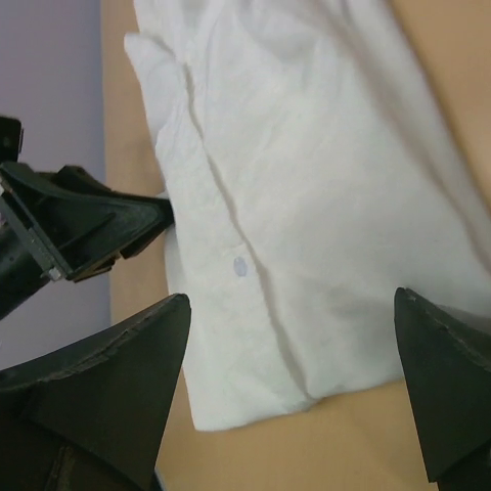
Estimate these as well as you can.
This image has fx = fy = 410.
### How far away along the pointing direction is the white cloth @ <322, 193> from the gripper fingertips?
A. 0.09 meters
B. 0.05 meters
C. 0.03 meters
B. 0.05 meters

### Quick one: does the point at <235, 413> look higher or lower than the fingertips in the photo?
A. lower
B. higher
A. lower

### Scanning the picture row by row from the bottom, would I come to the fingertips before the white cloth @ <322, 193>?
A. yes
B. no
A. yes

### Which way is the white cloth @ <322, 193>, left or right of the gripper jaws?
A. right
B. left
A. right

